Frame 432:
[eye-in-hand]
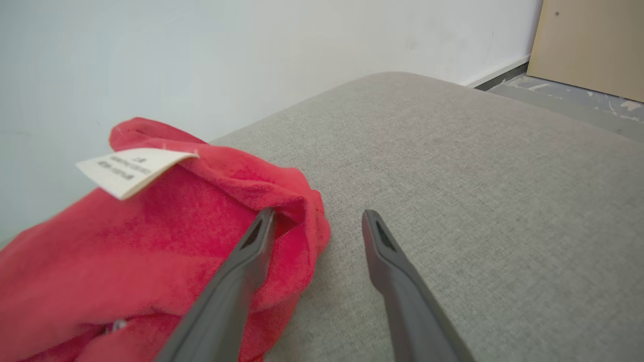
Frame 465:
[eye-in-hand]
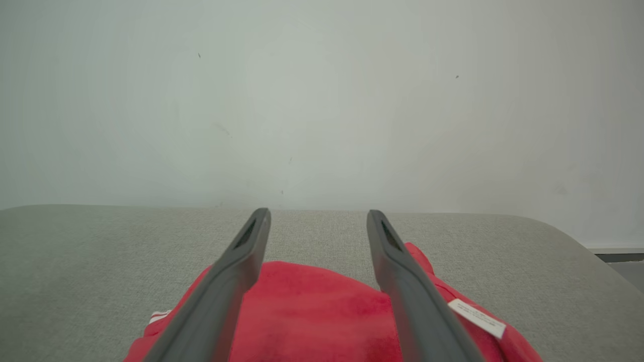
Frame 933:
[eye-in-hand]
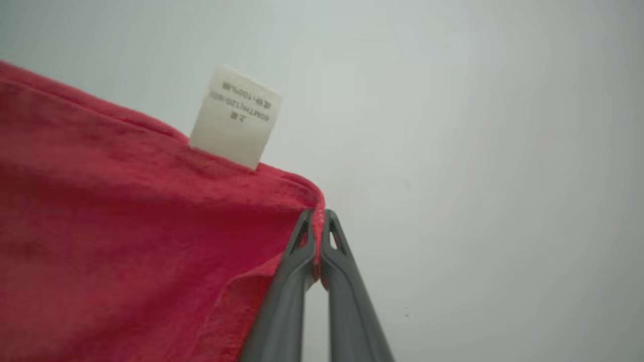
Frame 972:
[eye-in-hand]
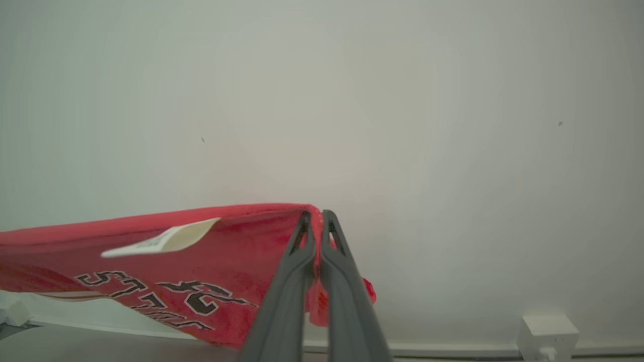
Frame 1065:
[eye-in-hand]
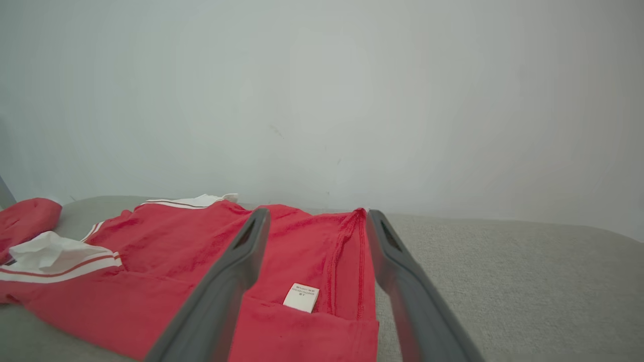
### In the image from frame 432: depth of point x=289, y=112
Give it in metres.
roughly 0.342 meters

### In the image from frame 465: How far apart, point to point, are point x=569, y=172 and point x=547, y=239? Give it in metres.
roughly 0.417 meters

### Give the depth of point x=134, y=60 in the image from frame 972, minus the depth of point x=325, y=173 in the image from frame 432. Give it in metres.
0.205 meters

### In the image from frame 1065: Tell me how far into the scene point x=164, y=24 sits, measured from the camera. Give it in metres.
roughly 0.582 meters

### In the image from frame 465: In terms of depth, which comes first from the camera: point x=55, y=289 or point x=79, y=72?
point x=55, y=289

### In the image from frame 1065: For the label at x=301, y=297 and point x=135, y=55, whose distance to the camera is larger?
point x=135, y=55

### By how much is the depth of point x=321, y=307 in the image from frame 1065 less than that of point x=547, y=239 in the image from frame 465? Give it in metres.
0.131 meters

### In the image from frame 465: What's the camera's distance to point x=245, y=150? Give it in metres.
roughly 0.626 meters

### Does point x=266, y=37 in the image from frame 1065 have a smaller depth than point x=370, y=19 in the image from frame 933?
yes

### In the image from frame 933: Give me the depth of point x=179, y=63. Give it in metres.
roughly 0.521 meters

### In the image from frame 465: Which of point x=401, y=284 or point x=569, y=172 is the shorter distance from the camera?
point x=401, y=284

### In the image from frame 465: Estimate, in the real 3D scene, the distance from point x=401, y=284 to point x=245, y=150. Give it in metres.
roughly 0.602 meters

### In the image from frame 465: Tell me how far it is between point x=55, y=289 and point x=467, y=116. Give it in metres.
roughly 0.742 meters

